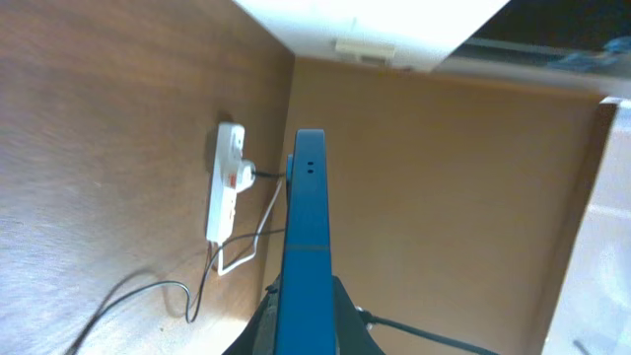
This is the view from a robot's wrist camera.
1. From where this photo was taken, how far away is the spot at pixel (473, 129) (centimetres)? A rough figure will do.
around 82 cm
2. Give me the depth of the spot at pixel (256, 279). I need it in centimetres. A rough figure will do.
around 93 cm
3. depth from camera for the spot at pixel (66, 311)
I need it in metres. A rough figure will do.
around 0.30 m
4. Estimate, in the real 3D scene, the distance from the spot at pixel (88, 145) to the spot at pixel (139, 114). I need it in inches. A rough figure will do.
around 3 in
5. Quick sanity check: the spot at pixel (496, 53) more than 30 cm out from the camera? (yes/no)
yes
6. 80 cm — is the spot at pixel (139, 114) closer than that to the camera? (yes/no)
yes
